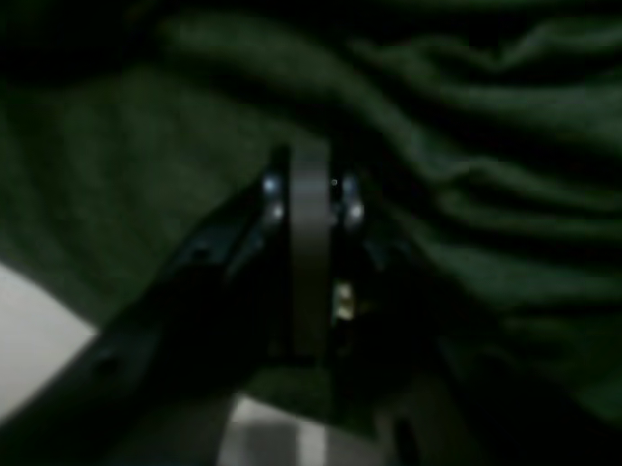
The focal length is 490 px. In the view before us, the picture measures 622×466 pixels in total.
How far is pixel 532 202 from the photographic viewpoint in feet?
0.404

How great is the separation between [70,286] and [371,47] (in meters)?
0.093

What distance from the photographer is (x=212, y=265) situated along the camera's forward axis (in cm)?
8.1

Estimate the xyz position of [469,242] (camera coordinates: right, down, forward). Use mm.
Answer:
(40, 2, 124)

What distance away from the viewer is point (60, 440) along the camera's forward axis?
5.3cm

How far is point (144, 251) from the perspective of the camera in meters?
0.118

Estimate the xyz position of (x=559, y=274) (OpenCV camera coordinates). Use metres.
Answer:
(0.063, 0.010, 0.126)

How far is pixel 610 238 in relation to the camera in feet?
0.413

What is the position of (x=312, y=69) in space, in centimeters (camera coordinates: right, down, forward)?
(0.0, -4.0, 11.9)

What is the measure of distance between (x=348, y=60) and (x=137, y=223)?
6.7cm

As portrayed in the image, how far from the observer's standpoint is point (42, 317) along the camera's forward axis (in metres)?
0.102

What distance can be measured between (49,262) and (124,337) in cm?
5.5

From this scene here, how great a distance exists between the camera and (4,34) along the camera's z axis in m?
0.108

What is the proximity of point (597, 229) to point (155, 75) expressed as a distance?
4.61 inches

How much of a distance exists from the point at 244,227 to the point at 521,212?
0.239 feet

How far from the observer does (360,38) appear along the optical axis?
0.125 metres

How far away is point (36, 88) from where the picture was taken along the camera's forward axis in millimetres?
114

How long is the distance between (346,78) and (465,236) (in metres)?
0.050
